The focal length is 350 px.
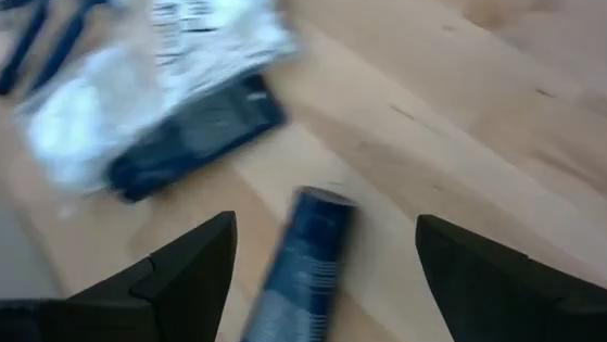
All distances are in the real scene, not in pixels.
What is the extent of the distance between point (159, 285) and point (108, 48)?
0.224 m

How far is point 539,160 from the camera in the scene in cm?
15.2

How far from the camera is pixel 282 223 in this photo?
0.183 metres

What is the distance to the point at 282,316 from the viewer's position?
160 millimetres

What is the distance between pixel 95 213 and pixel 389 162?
0.615 feet

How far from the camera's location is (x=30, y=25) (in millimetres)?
256

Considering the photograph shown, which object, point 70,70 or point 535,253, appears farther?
point 70,70

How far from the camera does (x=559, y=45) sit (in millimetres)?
156

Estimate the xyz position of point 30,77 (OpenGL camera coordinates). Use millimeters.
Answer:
(-213, 73, -265)

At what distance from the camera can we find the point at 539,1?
6.35 inches

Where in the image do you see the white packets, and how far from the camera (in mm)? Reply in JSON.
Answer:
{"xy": [162, 55], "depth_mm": 205}

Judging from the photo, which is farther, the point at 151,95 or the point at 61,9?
the point at 61,9

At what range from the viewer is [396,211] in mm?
167

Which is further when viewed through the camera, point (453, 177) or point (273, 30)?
point (273, 30)

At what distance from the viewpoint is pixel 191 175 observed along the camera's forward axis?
0.205m

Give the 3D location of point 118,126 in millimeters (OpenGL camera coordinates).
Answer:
(-110, 27, -205)

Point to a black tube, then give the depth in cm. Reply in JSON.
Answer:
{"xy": [298, 261], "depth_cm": 15.2}

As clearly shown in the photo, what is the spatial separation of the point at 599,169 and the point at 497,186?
3.8 cm

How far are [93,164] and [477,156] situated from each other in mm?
204
